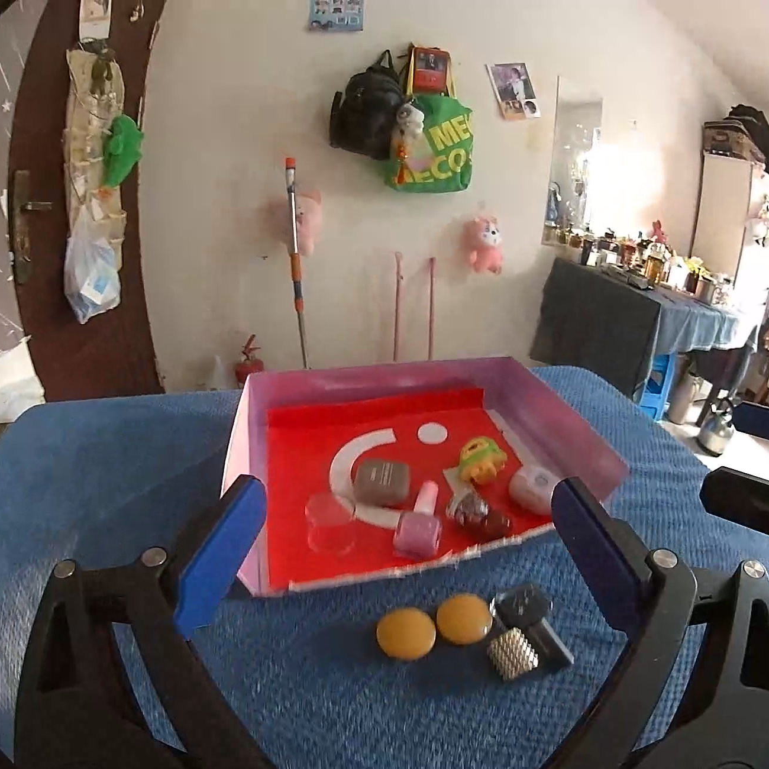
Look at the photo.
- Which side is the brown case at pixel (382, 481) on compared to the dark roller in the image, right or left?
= left
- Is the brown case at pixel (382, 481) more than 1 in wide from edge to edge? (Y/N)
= Y
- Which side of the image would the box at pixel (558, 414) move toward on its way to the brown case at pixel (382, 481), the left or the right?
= left
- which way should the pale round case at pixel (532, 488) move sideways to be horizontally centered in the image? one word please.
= left
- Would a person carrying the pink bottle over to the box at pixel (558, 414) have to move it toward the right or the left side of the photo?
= right
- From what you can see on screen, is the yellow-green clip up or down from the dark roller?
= up
